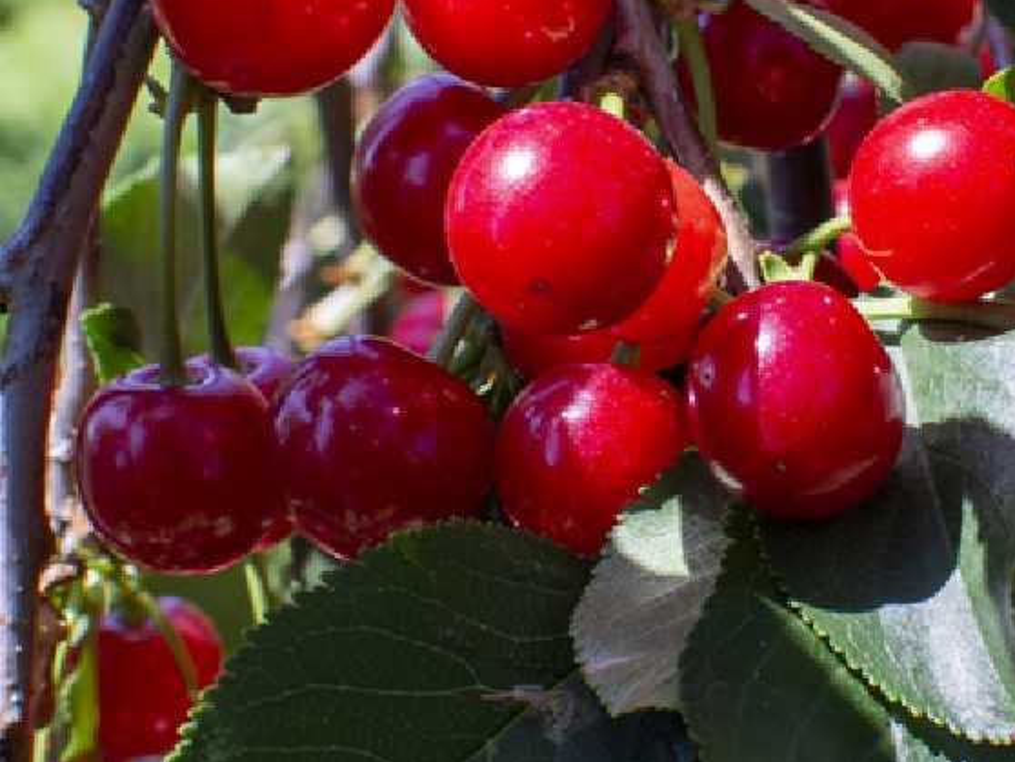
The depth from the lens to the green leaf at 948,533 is 9.6 inches.
